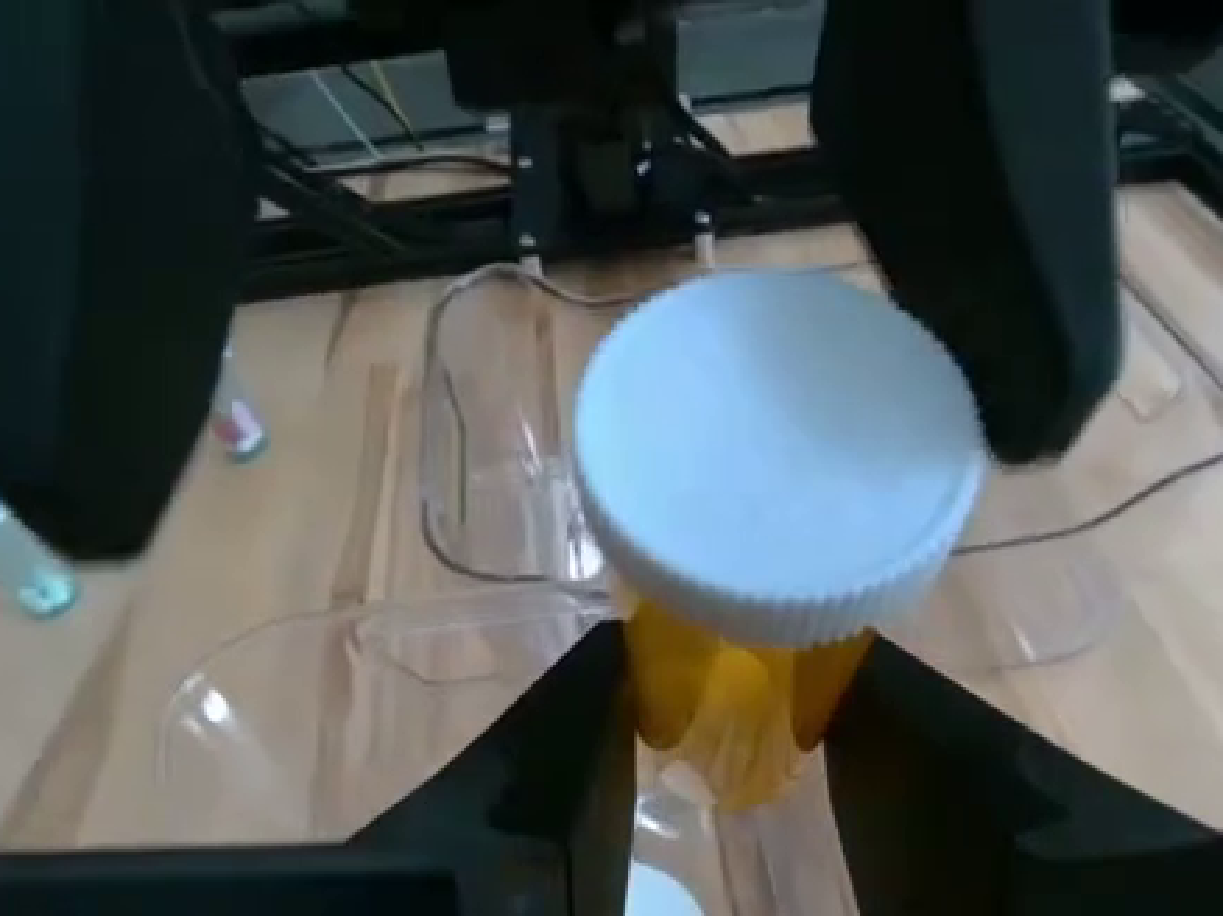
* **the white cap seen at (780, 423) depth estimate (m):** 0.07
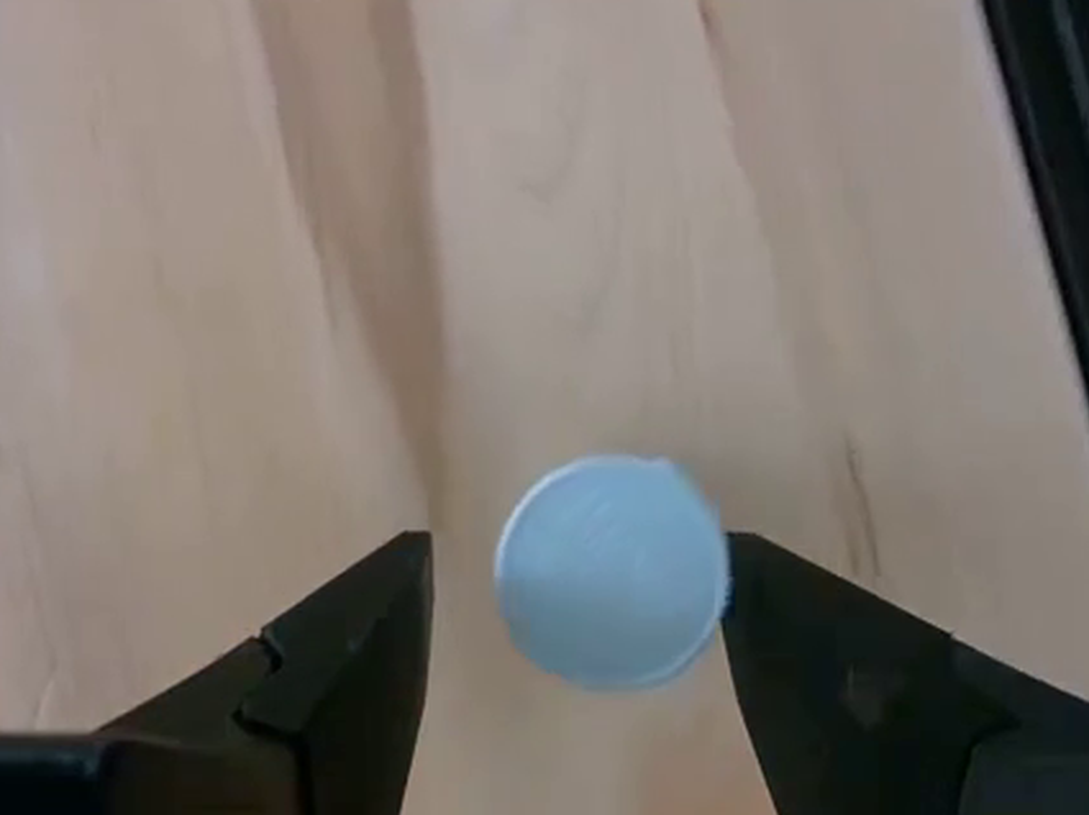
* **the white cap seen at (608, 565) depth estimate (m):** 0.09
